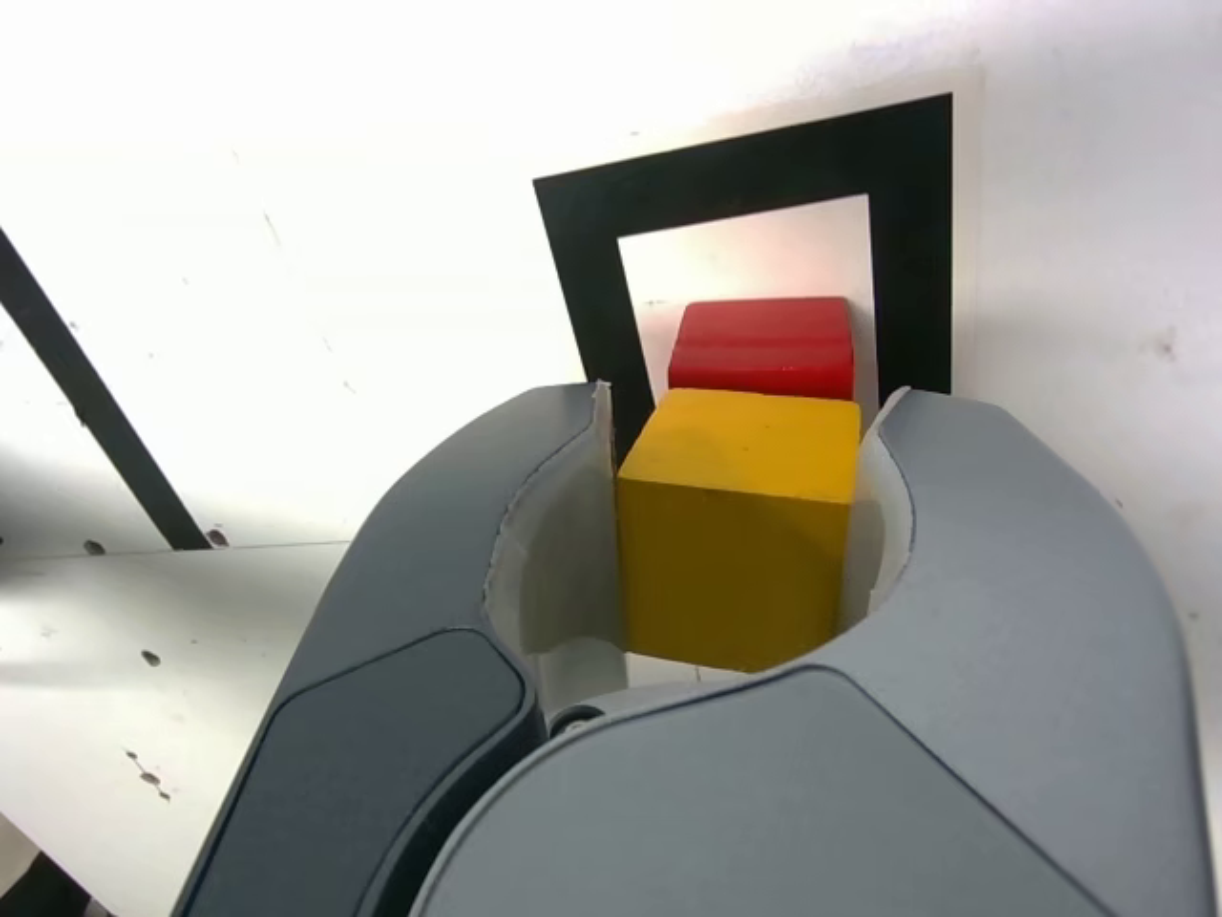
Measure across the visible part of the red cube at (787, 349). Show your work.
Actual span ≈ 3.8 cm
Endpoints: (674, 349), (852, 349)
Span in pixels = 852 - 674 = 178 px
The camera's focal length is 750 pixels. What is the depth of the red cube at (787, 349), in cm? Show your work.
Depth = focal length × actual span / span in pixels = 750 × 3.8 / 178 = 16.0 cm
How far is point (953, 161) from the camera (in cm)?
16.6
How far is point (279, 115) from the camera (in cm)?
19.1
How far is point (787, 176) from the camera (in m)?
0.175
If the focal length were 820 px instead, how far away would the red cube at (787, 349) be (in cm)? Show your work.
Depth = focal length × actual span / span in pixels = 820 × 3.8 / 178 = 17.5 cm
